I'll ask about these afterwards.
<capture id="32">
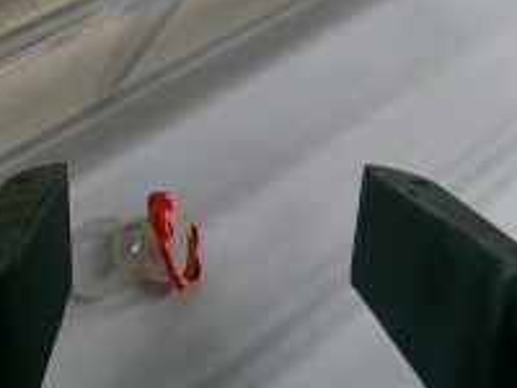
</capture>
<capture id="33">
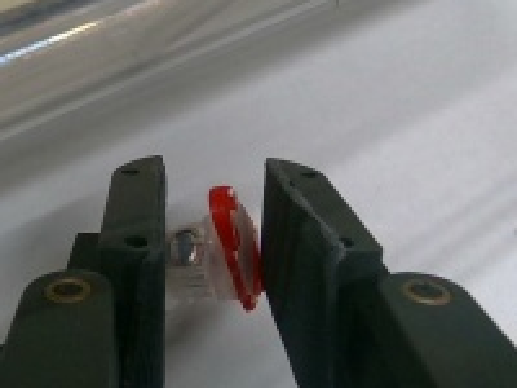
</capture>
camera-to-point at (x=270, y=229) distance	0.103 metres
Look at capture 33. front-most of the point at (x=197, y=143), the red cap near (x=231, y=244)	The red cap near (x=231, y=244)
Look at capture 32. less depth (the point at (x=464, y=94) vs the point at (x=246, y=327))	The point at (x=246, y=327)
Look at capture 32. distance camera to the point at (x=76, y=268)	0.134 metres
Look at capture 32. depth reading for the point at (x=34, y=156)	0.148 metres
